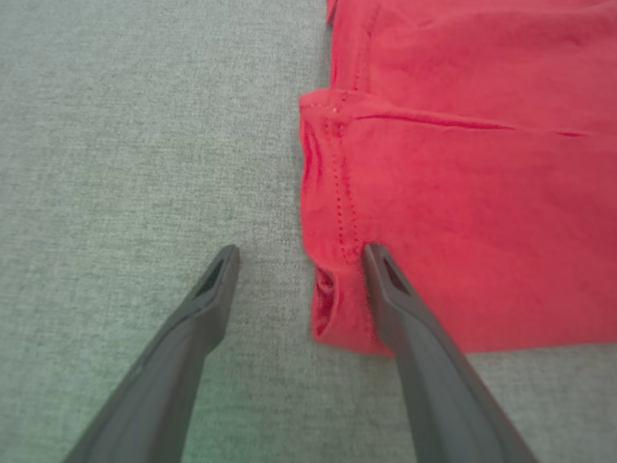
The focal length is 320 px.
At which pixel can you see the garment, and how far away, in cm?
[497, 213], 11.7 cm

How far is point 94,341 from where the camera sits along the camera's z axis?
0.09 meters

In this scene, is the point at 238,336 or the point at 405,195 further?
the point at 405,195

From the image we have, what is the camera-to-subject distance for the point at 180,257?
10.3cm

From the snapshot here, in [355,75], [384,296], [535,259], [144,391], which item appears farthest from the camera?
[355,75]

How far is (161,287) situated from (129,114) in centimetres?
7.7

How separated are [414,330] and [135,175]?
10.8 cm

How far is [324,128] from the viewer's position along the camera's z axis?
123 millimetres

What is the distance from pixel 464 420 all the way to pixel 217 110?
13.1cm

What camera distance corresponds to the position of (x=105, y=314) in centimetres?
9.4

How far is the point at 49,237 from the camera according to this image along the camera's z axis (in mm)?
102

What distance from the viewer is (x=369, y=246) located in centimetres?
10.3

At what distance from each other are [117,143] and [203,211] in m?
0.05

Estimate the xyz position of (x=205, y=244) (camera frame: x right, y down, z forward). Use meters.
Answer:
(-0.035, 0.004, 0.106)

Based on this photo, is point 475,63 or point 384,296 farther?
point 475,63

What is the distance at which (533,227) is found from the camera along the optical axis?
11.5 cm

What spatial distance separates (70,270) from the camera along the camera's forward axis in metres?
0.10

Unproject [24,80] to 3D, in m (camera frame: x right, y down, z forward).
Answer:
(-0.128, -0.069, 0.133)
